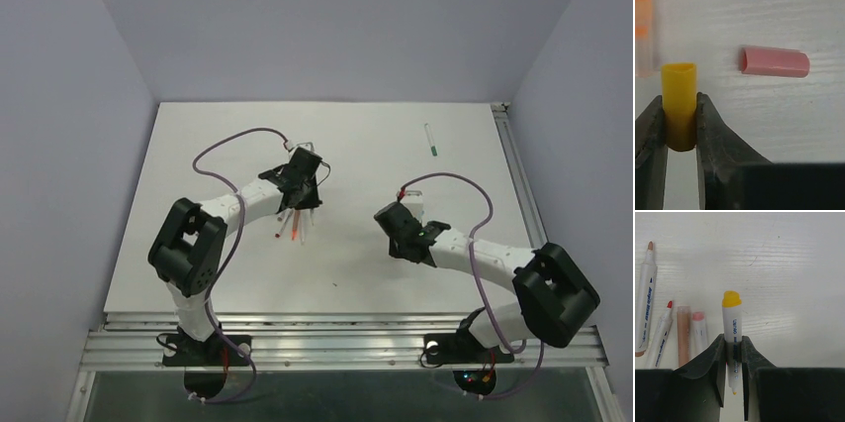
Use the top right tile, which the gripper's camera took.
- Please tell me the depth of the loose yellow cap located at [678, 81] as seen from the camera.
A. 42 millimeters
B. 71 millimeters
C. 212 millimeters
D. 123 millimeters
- D.
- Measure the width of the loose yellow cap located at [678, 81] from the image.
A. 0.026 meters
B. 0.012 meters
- B.
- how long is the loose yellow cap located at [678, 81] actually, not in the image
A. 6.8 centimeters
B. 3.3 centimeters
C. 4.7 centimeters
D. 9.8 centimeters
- B.
